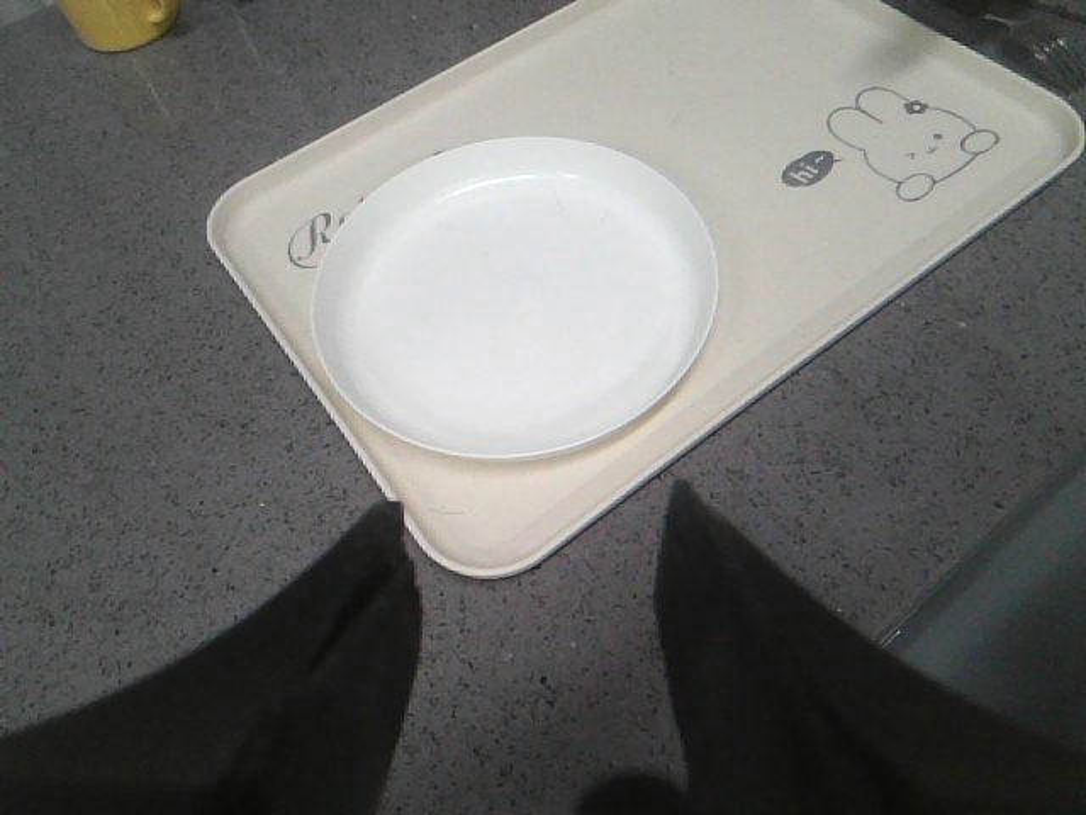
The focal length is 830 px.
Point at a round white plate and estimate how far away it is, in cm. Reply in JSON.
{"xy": [515, 297], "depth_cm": 38.9}
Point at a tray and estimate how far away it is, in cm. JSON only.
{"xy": [842, 145], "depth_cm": 42.5}
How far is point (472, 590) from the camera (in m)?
0.32
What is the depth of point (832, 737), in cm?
7.1
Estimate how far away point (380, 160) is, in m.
0.46
